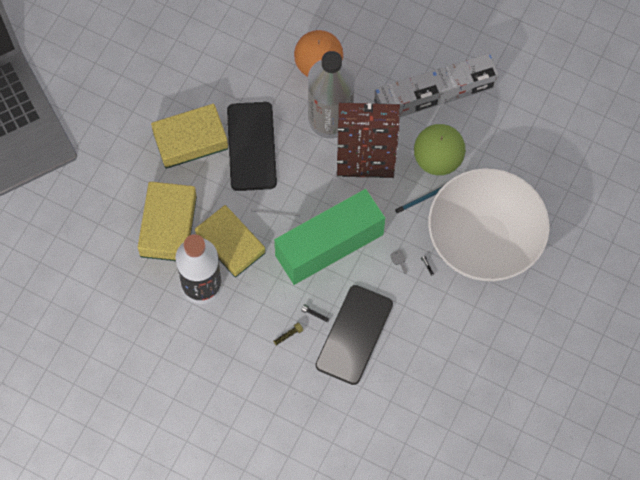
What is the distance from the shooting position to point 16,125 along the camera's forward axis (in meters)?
2.568

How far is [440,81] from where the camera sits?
2559 millimetres

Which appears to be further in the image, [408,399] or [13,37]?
[13,37]

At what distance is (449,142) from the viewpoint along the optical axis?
2494 mm

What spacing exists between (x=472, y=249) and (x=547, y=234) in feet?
0.394

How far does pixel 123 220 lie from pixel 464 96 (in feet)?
1.851

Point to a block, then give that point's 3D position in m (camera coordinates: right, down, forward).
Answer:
(329,236), at (0.014, -0.005, 2.441)

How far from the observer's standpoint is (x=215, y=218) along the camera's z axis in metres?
2.499

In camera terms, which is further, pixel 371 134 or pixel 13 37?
pixel 13 37

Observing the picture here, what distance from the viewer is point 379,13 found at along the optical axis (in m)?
2.656

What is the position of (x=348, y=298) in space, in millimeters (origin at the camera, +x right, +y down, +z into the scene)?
(42, 87, 2470)

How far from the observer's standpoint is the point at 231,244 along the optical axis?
2.484m

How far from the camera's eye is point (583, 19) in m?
2.653

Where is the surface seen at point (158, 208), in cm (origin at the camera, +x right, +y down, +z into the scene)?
(-24.2, -4.7, 249.0)

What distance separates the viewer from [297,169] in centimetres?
255.5

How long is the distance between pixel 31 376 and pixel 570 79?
95.1cm

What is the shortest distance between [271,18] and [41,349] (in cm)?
64.6
